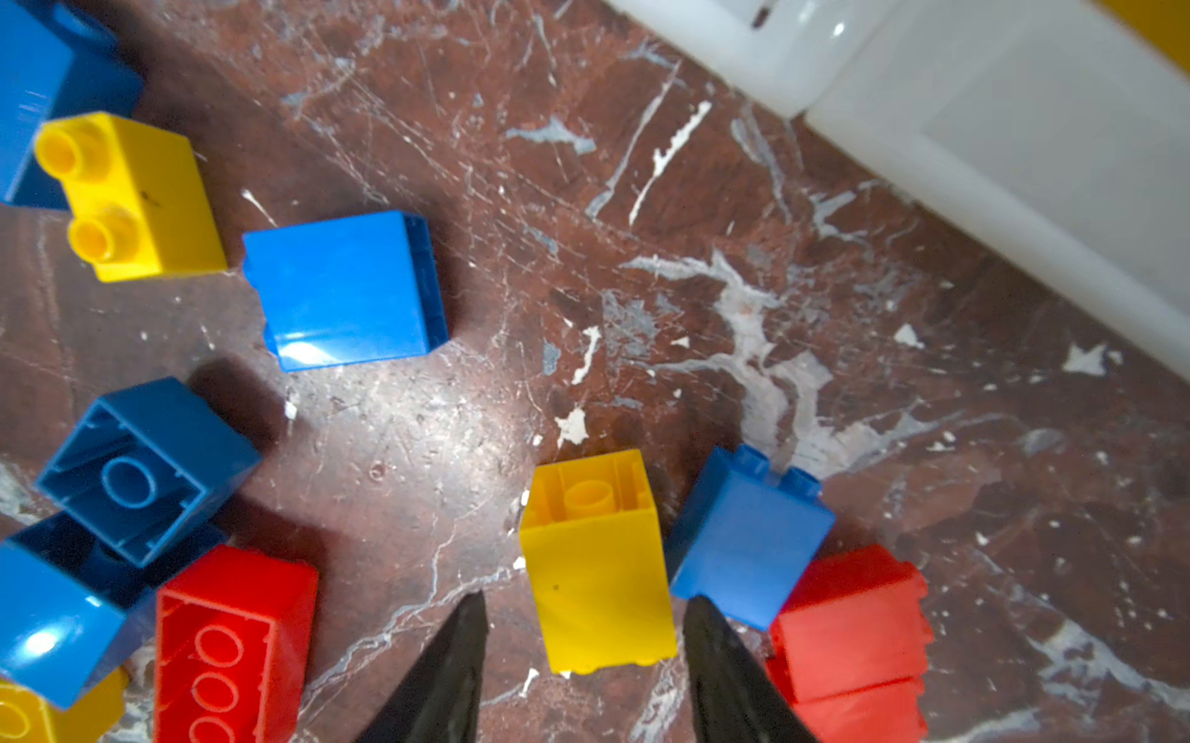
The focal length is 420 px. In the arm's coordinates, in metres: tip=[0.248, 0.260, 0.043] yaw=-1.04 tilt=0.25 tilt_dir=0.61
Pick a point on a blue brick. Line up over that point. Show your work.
Blue brick: at (753, 524)
Spot straight below the gripper: (585, 598)
Offset right in the image: about 0.045 m
Offset up in the image: about 0.009 m
Image right, in the arm's axes = (cos(yaw), sin(yaw)) = (cos(-1.04), sin(-1.04)) = (0.506, -0.862)
Image up, in the arm's axes = (-sin(yaw), cos(yaw)) = (0.862, 0.506)
Move = offset right * image right + offset up * image up = 0.045 * (0.506, -0.862) + 0.009 * (0.862, 0.506) = (0.031, -0.034) m
Goal = tip + move = (0.248, 0.260) + (0.031, -0.034) = (0.279, 0.226) m
Length of the move = sqrt(0.031^2 + (-0.034)^2) = 0.046 m
Lined up to begin with (within 0.02 m)? 0.046 >= 0.02, so no
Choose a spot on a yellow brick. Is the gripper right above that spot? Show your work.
Yellow brick: at (589, 524)
Spot straight below the gripper: (585, 598)
Offset right in the image: about 0.001 m
Offset up in the image: about 0.018 m
Image right, in the arm's axes = (cos(yaw), sin(yaw)) = (cos(-1.04), sin(-1.04)) = (0.506, -0.862)
Image up, in the arm's axes = (-sin(yaw), cos(yaw)) = (0.862, 0.506)
Move = offset right * image right + offset up * image up = 0.001 * (0.506, -0.862) + 0.018 * (0.862, 0.506) = (0.016, 0.008) m
Goal = tip + move = (0.248, 0.260) + (0.016, 0.008) = (0.264, 0.268) m
Length of the move = sqrt(0.016^2 + 0.008^2) = 0.018 m
Lined up (within 0.02 m)? 0.018 < 0.02, so yes
